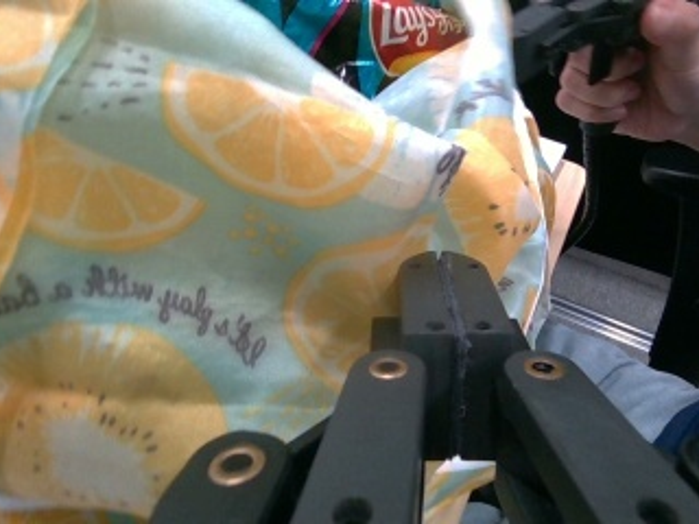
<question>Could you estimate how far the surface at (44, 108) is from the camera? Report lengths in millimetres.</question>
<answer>92mm</answer>
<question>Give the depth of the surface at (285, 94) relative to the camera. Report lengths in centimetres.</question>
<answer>9.8cm</answer>
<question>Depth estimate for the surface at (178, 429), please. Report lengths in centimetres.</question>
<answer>10.1cm</answer>
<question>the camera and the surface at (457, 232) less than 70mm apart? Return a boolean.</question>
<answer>False</answer>
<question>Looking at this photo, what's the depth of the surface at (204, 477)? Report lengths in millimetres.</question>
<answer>57mm</answer>
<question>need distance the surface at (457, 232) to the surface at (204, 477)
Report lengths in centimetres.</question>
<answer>9.2cm</answer>
